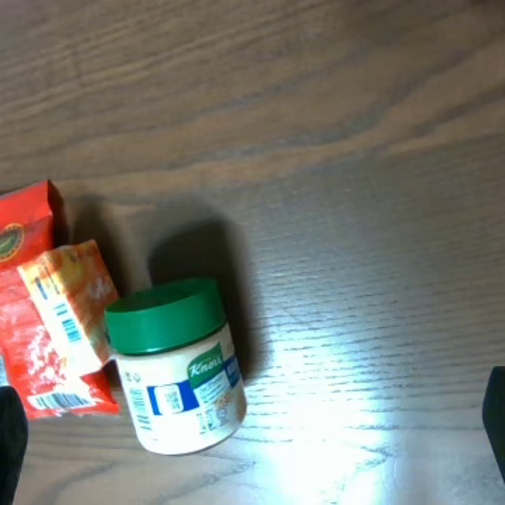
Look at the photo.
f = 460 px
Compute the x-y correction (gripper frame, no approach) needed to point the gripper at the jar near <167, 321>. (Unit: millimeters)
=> Move 39 mm to the left and 58 mm down.
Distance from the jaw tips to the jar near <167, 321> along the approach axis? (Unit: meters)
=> 0.123 m along the approach axis.
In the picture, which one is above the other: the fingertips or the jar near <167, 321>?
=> The jar near <167, 321> appears above the fingertips in the picture.
